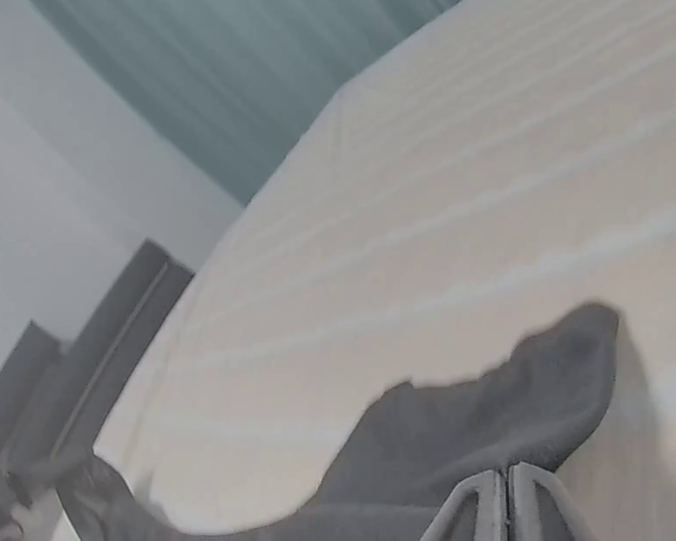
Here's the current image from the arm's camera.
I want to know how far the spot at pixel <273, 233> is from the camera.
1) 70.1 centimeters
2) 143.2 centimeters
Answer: 1) 70.1 centimeters
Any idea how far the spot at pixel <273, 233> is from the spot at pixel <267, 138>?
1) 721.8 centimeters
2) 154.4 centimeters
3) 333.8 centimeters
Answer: 2) 154.4 centimeters
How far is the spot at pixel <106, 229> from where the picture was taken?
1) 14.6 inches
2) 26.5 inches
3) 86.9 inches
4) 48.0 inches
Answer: 3) 86.9 inches
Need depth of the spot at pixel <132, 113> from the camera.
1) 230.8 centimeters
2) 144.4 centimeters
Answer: 1) 230.8 centimeters
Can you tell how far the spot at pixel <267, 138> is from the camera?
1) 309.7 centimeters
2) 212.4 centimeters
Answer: 2) 212.4 centimeters
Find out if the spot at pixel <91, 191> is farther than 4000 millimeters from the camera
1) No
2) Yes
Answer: 1) No
